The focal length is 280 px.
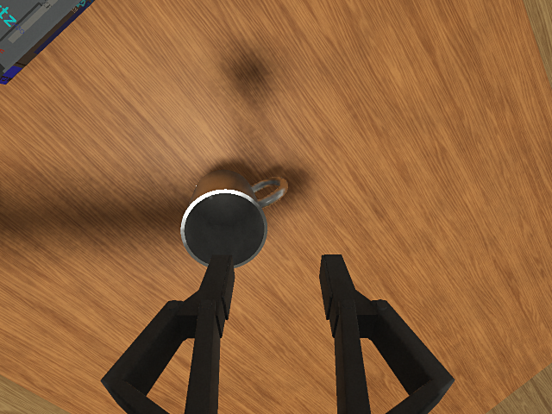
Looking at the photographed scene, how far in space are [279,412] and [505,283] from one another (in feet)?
1.501

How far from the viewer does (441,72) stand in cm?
36.0

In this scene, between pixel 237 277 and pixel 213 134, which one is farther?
pixel 237 277

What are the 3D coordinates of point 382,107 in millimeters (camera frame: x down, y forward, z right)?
(-129, 358, 138)

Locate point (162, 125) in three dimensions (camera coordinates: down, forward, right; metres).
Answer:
(-0.093, 0.315, -0.130)

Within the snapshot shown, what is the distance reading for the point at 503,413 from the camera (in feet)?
5.768

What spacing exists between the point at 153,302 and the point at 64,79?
280mm

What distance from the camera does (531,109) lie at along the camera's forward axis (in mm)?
402

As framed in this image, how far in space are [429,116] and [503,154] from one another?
0.480 ft

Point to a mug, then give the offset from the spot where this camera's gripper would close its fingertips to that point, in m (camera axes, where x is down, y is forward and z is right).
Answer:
[228, 216], offset (-0.021, 0.199, -0.062)

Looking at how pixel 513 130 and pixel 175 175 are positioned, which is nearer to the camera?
pixel 175 175

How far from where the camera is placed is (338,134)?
1.172 feet

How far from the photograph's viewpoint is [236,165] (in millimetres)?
344

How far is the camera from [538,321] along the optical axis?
1.754 feet

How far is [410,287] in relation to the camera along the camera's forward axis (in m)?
0.451

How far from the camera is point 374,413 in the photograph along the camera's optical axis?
519 millimetres

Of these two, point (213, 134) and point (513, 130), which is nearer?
point (213, 134)

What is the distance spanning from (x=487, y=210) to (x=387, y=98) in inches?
9.95
